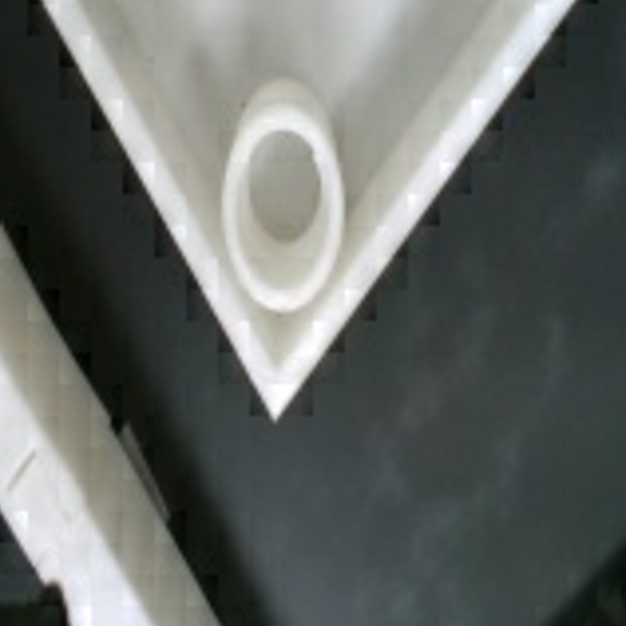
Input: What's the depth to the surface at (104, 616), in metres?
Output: roughly 0.192 m
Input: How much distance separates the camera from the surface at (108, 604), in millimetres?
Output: roughly 191 mm
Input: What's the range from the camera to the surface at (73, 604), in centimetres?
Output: roughly 19.0 cm
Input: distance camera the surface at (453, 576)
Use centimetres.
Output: roughly 22.5 cm
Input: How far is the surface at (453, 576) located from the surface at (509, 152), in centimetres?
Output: roughly 8.6 cm
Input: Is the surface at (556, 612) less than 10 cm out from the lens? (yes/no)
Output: no
